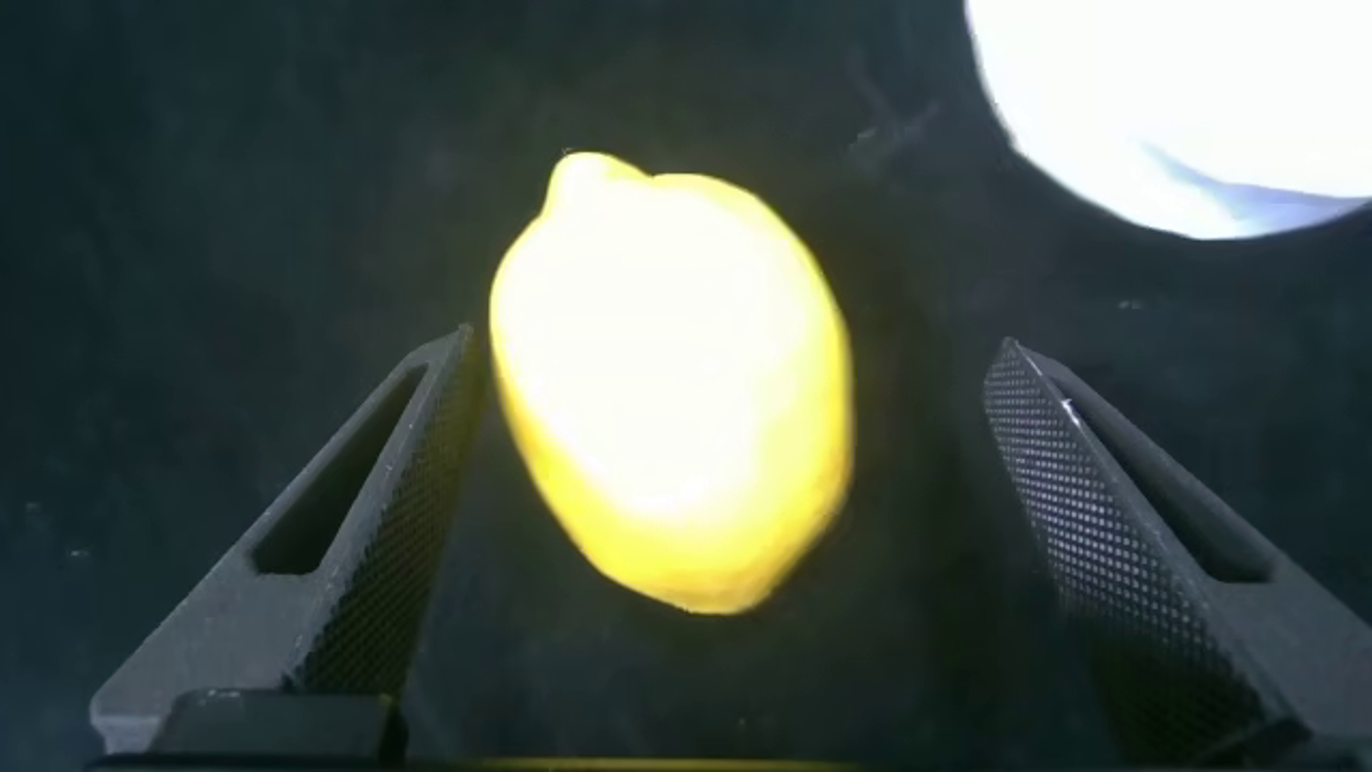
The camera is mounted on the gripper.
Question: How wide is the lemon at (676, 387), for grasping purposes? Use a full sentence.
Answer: The physical width of the lemon at (676, 387) comes out to 5.6 centimeters.

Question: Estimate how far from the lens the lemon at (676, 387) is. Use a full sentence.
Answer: From the viewpoint of this photo, the lemon at (676, 387) is 10.4 centimeters away.

